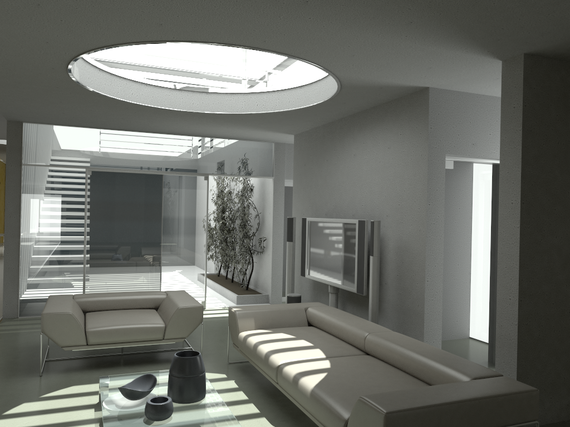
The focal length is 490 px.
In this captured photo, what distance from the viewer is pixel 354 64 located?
12.7 feet

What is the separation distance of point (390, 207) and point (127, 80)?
312 centimetres

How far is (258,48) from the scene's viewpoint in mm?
3548

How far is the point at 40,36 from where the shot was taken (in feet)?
11.2

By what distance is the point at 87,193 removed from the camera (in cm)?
708

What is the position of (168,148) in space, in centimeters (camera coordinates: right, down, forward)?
(-178, -99, 754)

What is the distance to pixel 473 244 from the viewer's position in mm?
4927

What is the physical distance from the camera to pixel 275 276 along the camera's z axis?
822 cm

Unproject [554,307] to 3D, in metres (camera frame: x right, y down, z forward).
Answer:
(2.00, 0.70, 3.67)

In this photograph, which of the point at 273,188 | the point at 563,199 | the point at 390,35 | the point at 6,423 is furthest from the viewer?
the point at 273,188

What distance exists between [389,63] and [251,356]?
103 inches

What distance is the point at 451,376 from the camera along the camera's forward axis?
3.00m

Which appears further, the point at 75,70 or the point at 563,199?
the point at 75,70

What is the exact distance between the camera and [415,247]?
15.2ft

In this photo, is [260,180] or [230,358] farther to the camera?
[260,180]

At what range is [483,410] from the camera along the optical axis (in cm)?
258

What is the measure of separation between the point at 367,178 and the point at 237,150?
10.1ft

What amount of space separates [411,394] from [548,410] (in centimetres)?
175

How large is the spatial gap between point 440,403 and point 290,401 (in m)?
1.75

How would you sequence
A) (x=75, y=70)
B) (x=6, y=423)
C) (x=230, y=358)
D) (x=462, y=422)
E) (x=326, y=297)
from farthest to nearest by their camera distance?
(x=326, y=297), (x=230, y=358), (x=75, y=70), (x=6, y=423), (x=462, y=422)

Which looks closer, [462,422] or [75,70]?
[462,422]

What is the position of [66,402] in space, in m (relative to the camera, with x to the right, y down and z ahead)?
(-1.70, 1.48, 3.85)

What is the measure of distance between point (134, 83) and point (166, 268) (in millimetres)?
3091
